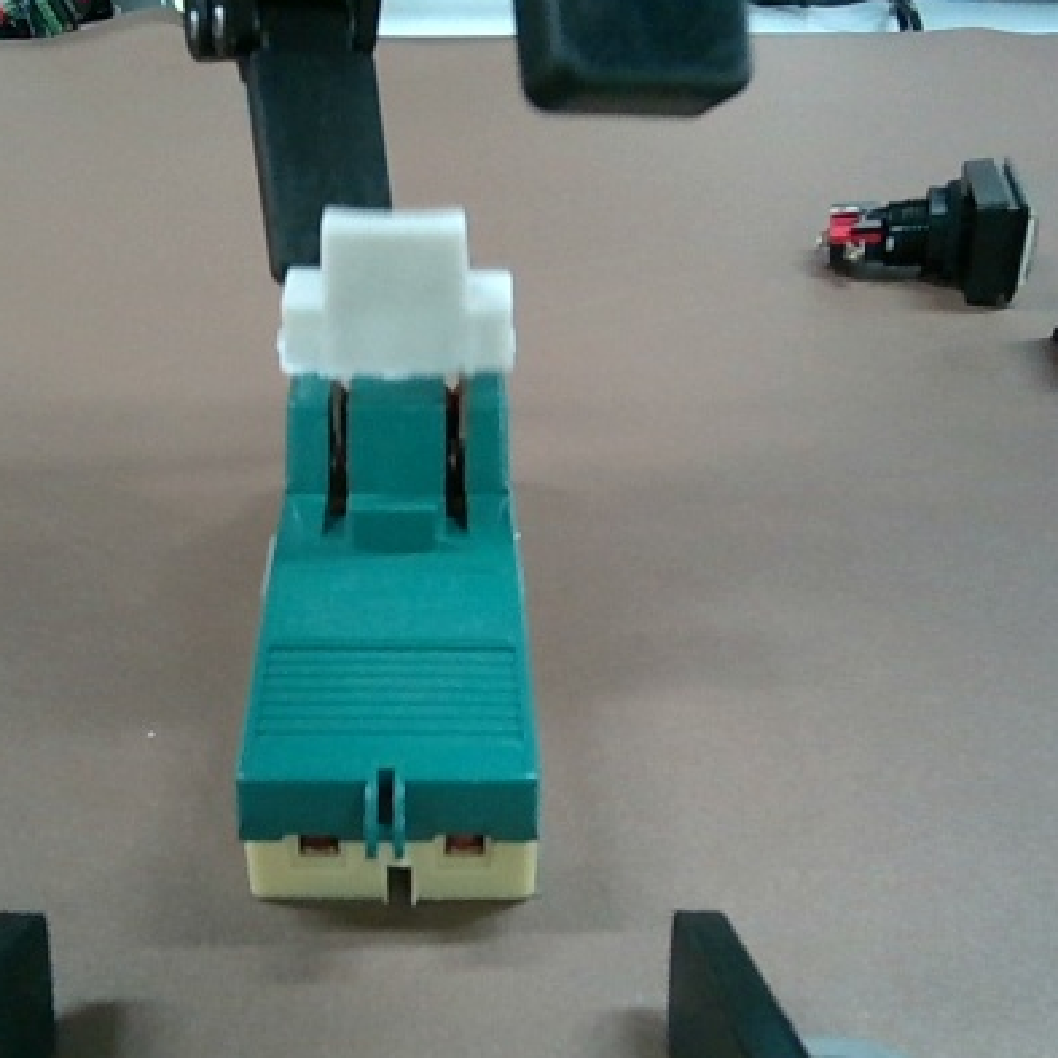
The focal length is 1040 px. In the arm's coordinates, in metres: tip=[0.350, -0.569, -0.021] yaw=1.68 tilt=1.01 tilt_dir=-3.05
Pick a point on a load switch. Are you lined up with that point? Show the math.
Load switch: at (390, 702)
Where the gripper would land if lowered straight down: (359, 971)
Gap right in the image ≈ 0.005 m
Gap up in the image ≈ 0.021 m
Image right, in the arm's axes = (cos(yaw), sin(yaw)) = (cos(1.68), sin(1.68)) = (-0.109, 0.994)
Image up, in the arm's axes = (-sin(yaw), cos(yaw)) = (-0.994, -0.109)
Move = gap right × image right + gap up × image up = 0.005 × (-0.109, 0.994) + 0.021 × (-0.994, -0.109) = (-0.021, 0.003) m
New position = tip + move = (0.350, -0.569) + (-0.021, 0.003) = (0.329, -0.566) m
Length of the move = √((-0.021)² + 0.003²) = 0.021 m
Lined up (within 0.02 m)? 0.021 ≥ 0.02, so no
